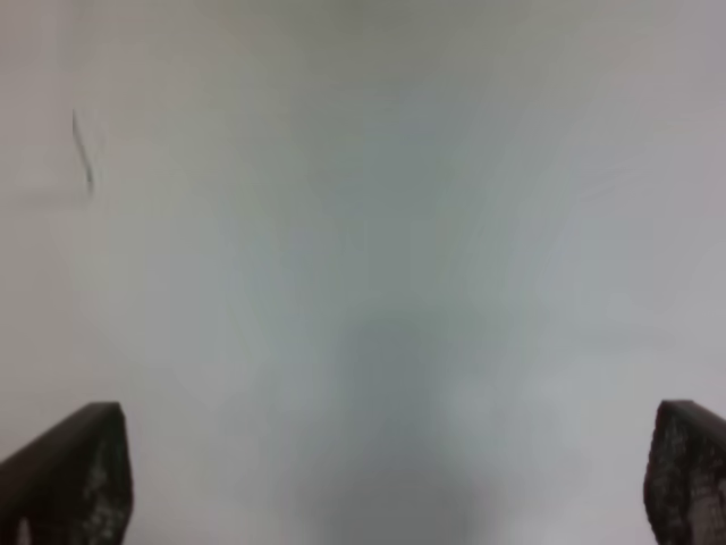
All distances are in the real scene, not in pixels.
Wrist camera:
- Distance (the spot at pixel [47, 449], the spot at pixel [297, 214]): 0.208 m
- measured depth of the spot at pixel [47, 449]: 0.099 m
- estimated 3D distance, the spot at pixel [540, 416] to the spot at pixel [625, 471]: 0.047 m
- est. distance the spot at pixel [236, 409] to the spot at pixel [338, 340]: 0.062 m
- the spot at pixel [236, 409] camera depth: 0.330 m
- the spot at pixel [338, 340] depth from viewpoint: 0.315 m
